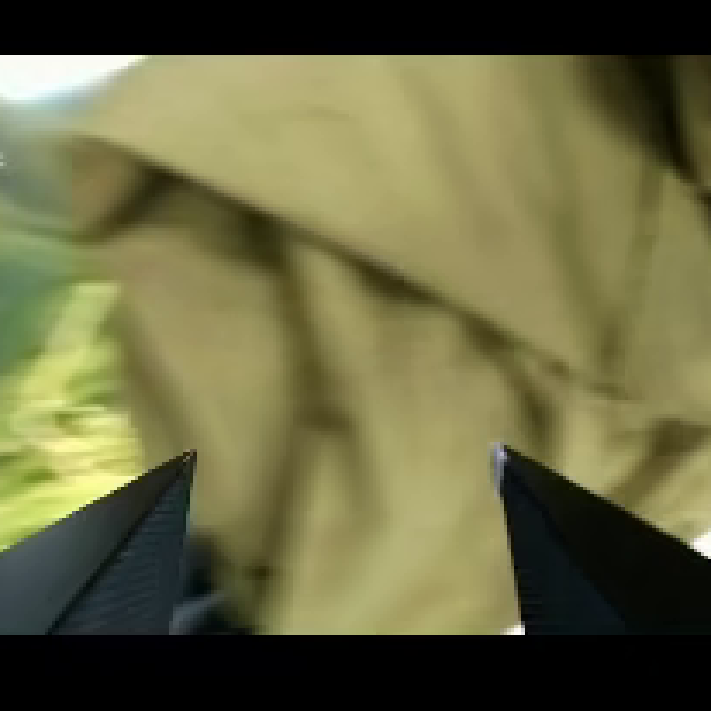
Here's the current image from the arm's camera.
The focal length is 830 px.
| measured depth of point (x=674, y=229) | 16 inches |
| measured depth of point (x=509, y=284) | 14 inches |
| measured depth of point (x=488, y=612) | 15 inches |
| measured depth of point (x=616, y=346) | 16 inches |
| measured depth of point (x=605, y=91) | 16 inches |
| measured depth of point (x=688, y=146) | 16 inches |
